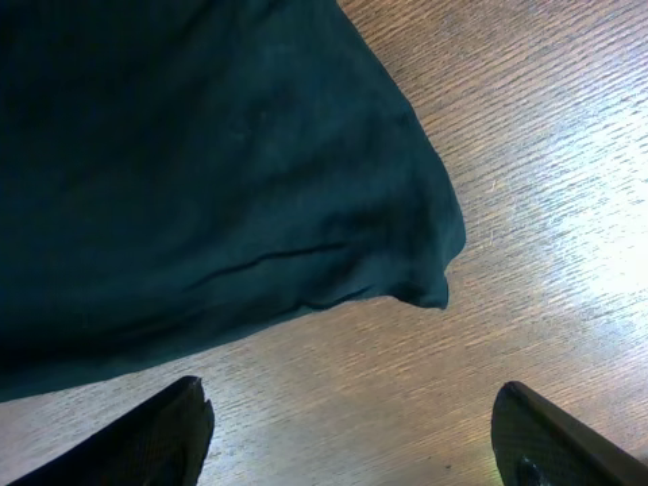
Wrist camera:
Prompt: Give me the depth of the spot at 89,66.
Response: Maybe 167 mm.

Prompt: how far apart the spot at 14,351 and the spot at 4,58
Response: 139 mm

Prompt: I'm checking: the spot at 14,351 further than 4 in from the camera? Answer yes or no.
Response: yes

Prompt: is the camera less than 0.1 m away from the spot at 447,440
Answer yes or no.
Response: no

